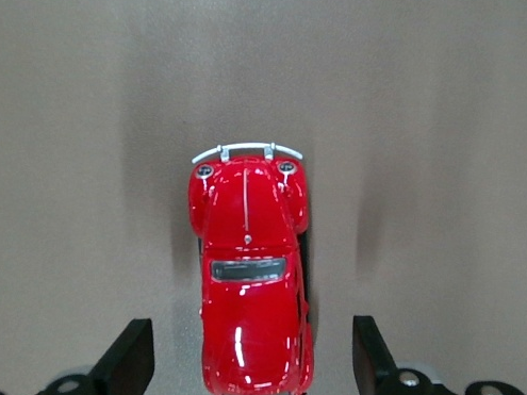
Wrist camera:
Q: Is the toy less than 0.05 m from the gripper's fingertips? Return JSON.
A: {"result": true}
